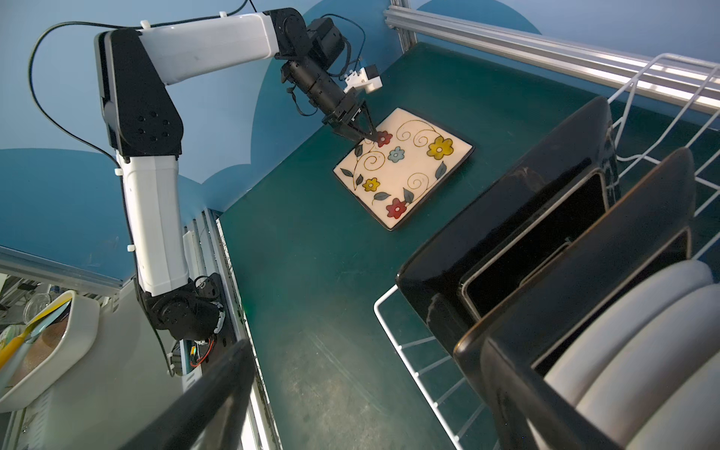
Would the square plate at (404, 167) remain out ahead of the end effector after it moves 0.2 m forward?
yes

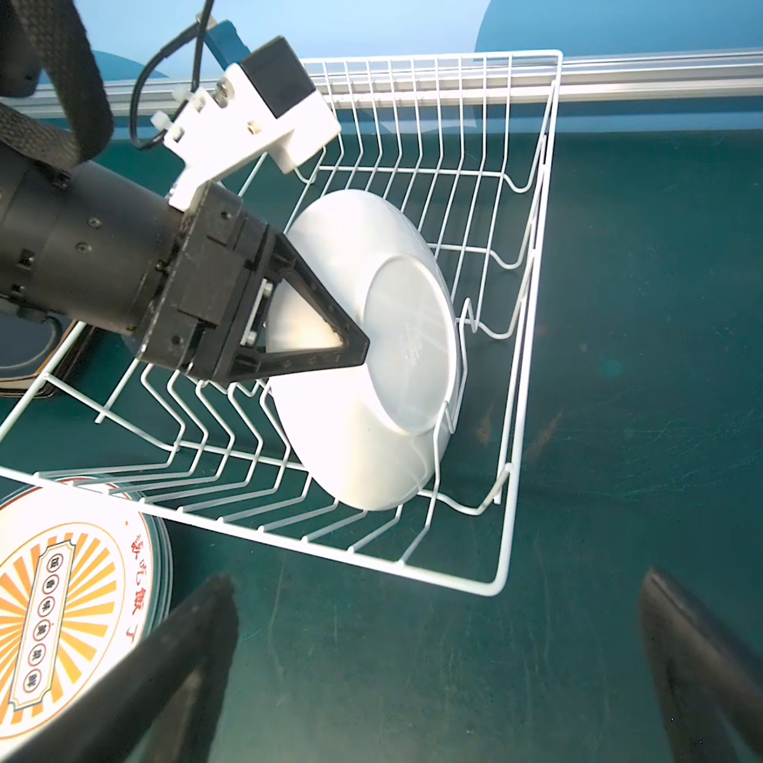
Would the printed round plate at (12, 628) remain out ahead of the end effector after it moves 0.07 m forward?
yes

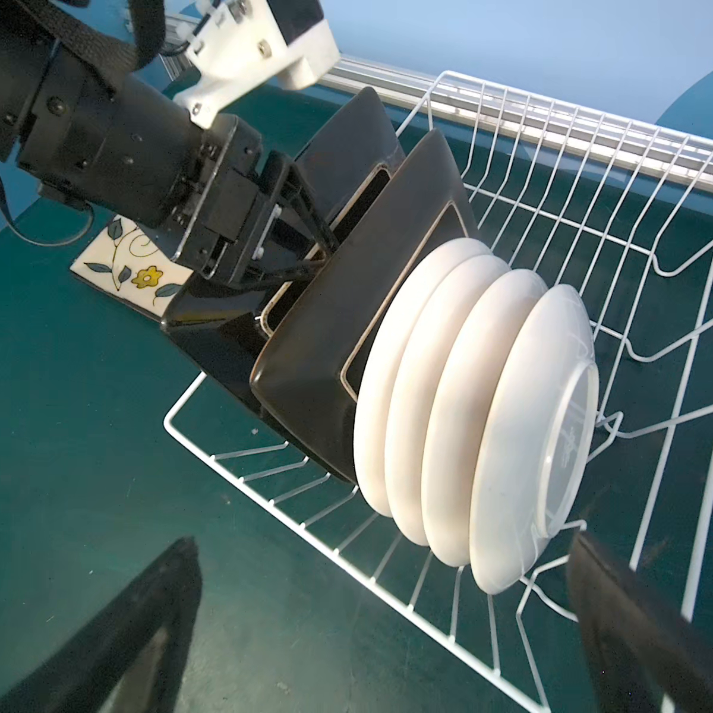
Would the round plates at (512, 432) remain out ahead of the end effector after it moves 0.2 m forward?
no

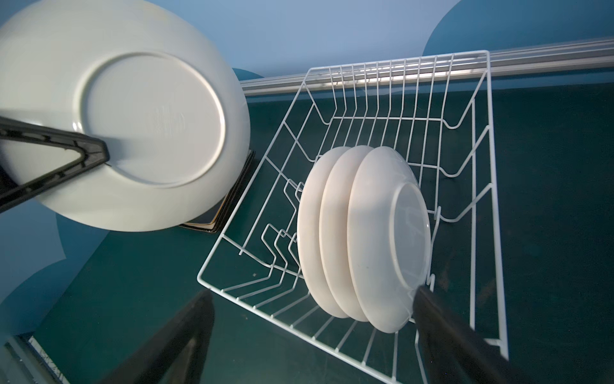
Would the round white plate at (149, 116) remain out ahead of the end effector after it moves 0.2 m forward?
no

